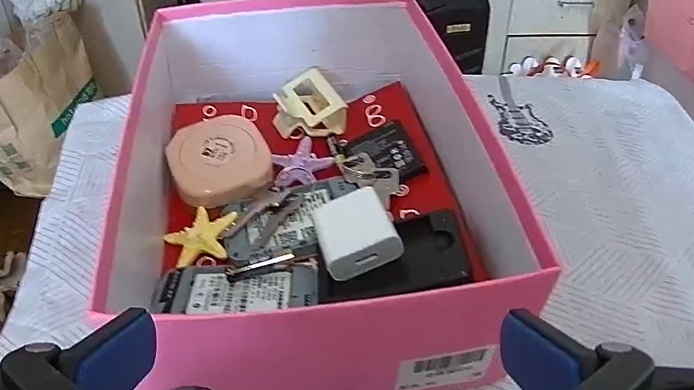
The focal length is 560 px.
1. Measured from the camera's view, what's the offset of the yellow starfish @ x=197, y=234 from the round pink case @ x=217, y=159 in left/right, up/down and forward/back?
left: 0.8 centimetres, down: 5.1 centimetres, back: 3.3 centimetres
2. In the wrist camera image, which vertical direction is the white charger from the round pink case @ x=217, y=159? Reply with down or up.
down
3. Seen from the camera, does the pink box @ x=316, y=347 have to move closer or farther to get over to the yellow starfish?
farther
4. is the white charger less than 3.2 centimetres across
no
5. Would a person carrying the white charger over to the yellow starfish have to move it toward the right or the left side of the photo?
left
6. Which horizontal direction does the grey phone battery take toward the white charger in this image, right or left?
right
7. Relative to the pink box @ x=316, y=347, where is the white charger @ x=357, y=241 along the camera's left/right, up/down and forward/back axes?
right: 2.2 centimetres, up: 3.9 centimetres, forward: 7.4 centimetres
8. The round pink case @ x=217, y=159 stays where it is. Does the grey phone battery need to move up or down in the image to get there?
up
